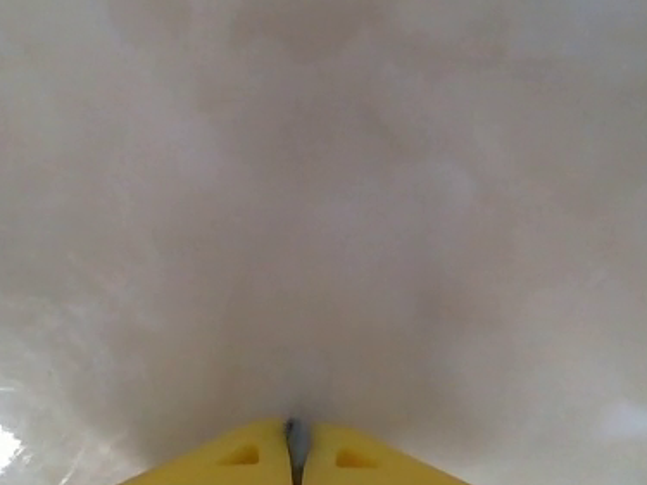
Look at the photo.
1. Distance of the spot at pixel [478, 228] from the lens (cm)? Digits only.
9.2
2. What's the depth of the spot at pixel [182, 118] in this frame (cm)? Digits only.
8.5
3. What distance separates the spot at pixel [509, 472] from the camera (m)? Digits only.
0.101
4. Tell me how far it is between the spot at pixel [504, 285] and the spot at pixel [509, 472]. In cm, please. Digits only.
2.8
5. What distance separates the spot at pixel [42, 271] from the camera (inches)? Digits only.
3.5
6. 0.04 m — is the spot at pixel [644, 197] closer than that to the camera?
nope
